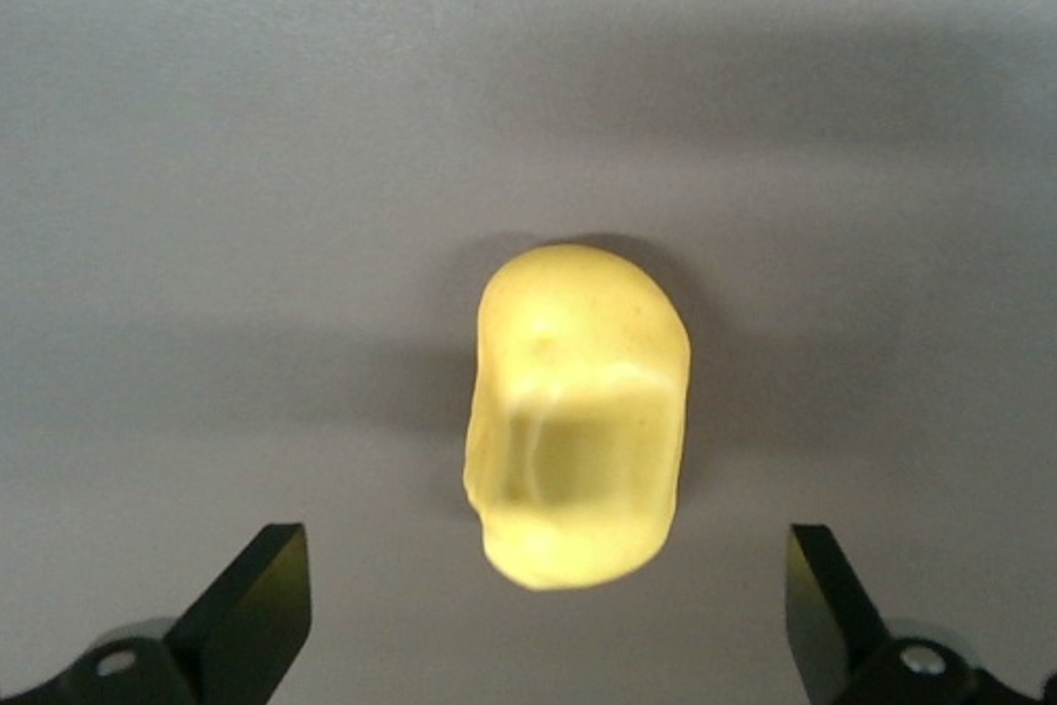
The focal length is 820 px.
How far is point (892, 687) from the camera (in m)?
0.100
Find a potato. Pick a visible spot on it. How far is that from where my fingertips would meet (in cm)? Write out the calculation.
Where the fingertips would meet: pixel (548, 578), depth ≈ 16.4 cm
Potato: pixel (575, 412), depth ≈ 17.4 cm
Ahead = object depth − fingertip depth = 17.4 − 16.4 = 1.0 cm
Right of the fingertips ≈ 0.5 cm
Down from the fingertips ≈ -3.2 cm
Straight-line distance = √(ahead² + right² + down²) = √(1.0² + 0.5² + (-3.2)²) = 3.4 cm
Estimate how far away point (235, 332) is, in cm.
21.1
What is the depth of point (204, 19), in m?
0.187
